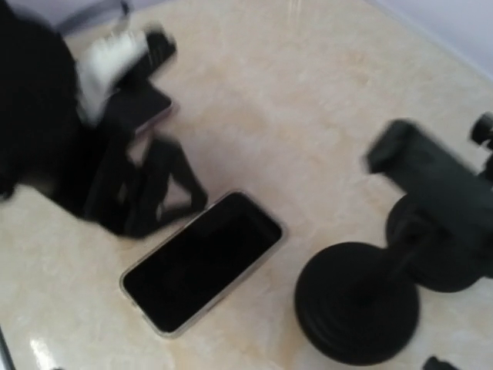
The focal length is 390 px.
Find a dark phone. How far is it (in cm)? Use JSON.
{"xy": [179, 280], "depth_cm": 33.6}
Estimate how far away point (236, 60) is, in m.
0.532
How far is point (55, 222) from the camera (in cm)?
37.5
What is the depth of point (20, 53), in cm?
12.9
